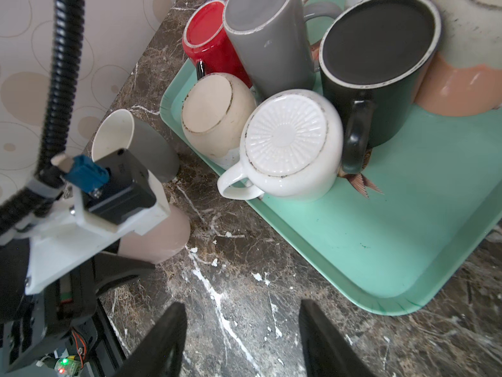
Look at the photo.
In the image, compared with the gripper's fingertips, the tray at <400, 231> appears higher.
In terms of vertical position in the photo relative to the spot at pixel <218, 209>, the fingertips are further down.
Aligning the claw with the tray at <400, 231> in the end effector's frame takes 15.3 cm to the right and 3.9 cm down.
